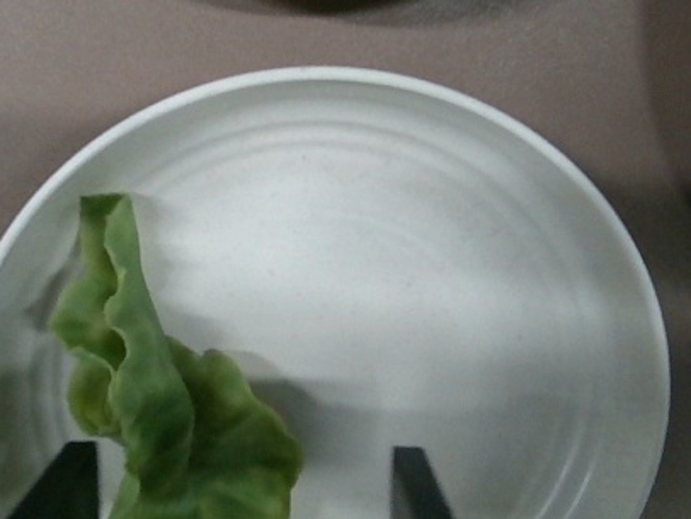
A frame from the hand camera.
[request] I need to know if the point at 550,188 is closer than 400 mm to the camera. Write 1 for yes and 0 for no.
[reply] 1
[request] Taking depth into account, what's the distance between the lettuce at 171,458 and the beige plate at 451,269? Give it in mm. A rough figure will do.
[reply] approx. 94 mm
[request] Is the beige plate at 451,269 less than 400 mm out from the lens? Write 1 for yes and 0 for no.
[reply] 1
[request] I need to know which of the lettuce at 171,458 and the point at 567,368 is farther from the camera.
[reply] the point at 567,368
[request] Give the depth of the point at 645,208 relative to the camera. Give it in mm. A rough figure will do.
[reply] approx. 202 mm
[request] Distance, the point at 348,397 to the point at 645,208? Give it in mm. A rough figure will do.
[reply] approx. 104 mm
